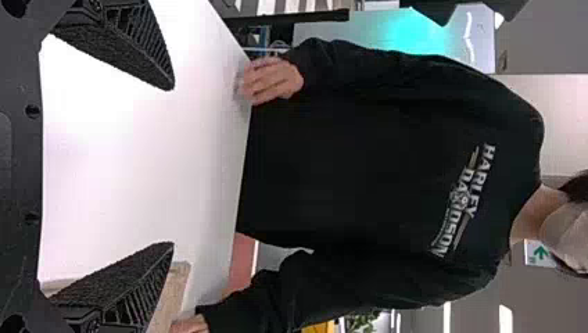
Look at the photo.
direct distance the surface at <531, 276>–the surface at <150, 201>:
148 in.
direct distance the surface at <440, 208>–the surface at <476, 174>:
4 in.
direct distance the surface at <219, 120>–the surface at <362, 301>:
16 in.
lens-to-surface at <362, 301> distance:
22 in.
camera range to the surface at <531, 276>:
116 in.
the surface at <219, 120> distance from lens:
20 in.
depth to the surface at <440, 208>:
22 in.
range to the surface at <476, 174>:
22 in.
